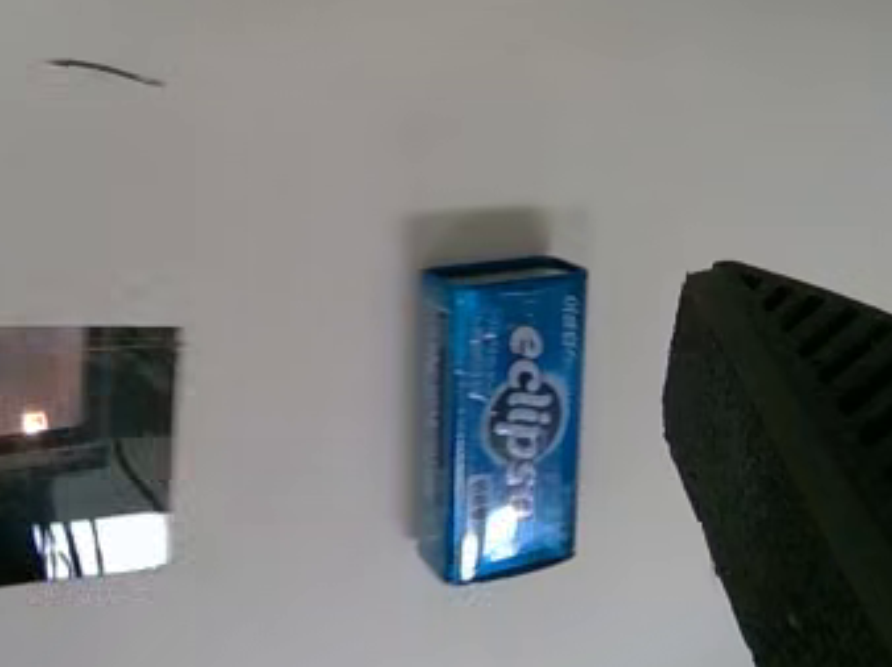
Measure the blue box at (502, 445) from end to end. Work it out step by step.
True size ~ 7.9 cm
Edge pixels: (502, 262), (502, 576)
Size in pixels = 576 - 262 = 314 px
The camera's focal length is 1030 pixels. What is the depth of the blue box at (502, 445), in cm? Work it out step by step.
Distance = focal length * true size / size in pixels = 1030 * 7.9 / 314 = 25.9 cm
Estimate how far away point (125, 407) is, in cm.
22.6
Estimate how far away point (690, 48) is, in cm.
26.7
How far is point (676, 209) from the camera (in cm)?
27.7
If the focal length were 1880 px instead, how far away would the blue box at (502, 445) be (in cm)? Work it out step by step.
Distance = focal length * true size / size in pixels = 1880 * 7.9 / 314 = 47.3 cm
